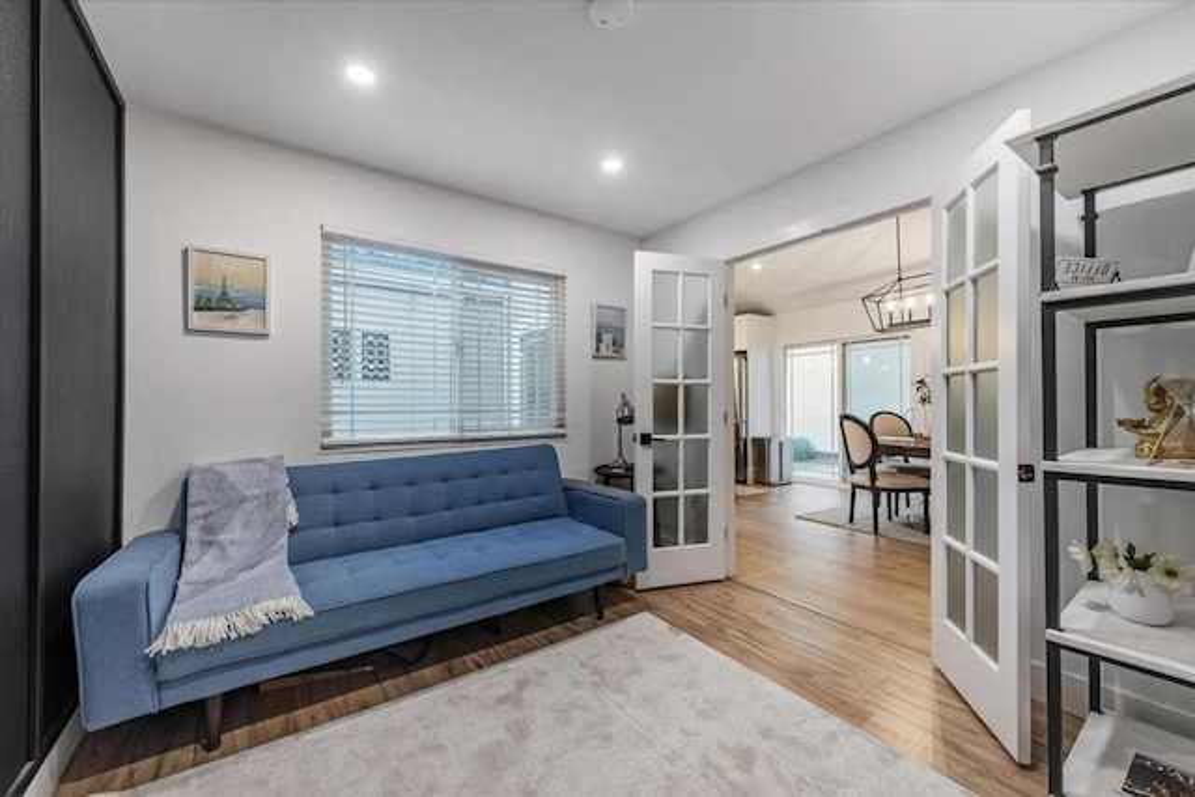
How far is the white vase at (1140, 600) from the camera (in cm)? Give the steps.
Edge pixels: (1106, 599), (1173, 599)
Actual span ≈ 18.4 cm
Span in the image = 1173 - 1106 = 67 px
Focal length ≈ 490 px
Distance from the camera = focal length · actual span / span in the image = 490 · 18.4 / 67 = 134.6 cm
